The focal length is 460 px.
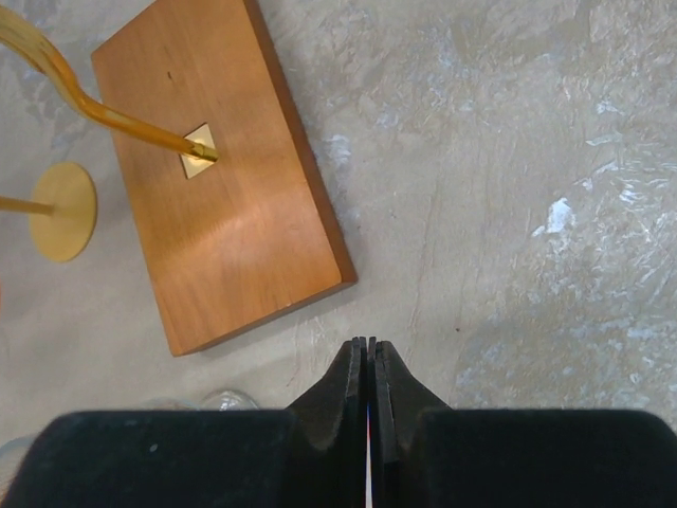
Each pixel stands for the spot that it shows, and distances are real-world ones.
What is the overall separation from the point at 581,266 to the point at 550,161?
5.0 centimetres

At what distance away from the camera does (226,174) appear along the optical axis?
0.27m

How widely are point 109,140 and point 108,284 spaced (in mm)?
102

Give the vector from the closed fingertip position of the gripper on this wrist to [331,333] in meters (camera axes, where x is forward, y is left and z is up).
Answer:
(0.103, 0.014, -0.015)

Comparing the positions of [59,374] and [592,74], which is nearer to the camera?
[592,74]

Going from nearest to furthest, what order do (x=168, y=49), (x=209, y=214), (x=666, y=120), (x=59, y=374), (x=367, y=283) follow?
(x=666, y=120), (x=367, y=283), (x=209, y=214), (x=168, y=49), (x=59, y=374)

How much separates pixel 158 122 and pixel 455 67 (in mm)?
181

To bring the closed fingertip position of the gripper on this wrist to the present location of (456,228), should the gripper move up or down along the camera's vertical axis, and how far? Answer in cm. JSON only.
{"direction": "up", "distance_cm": 4.1}

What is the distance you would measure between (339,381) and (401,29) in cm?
20.7

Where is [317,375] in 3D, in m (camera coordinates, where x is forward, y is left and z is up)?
(0.253, 0.011, -0.067)

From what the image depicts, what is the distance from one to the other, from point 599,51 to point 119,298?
1.053 ft

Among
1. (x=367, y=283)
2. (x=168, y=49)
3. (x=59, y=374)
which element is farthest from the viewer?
(x=59, y=374)

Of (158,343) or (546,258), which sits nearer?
(546,258)

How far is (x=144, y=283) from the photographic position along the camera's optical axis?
0.32 metres

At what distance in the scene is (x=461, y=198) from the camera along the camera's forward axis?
0.22 metres

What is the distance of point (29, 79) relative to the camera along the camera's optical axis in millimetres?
385

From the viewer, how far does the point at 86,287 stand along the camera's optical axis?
34.3 cm

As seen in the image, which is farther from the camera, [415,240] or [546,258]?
[415,240]

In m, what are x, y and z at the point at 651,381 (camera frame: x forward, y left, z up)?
(0.181, -0.131, -0.054)

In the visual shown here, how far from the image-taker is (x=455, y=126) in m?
0.23

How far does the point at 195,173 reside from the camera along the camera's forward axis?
0.905ft

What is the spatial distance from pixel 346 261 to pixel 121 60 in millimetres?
205

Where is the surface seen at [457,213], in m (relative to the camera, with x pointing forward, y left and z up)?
(0.223, -0.059, 0.020)

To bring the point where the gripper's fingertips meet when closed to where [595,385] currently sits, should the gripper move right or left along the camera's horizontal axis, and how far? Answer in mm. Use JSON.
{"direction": "right", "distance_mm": 102}

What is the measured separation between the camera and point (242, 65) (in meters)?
0.26

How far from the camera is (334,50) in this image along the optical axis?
26.0 cm

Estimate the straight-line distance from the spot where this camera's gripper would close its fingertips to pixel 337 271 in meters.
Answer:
0.09
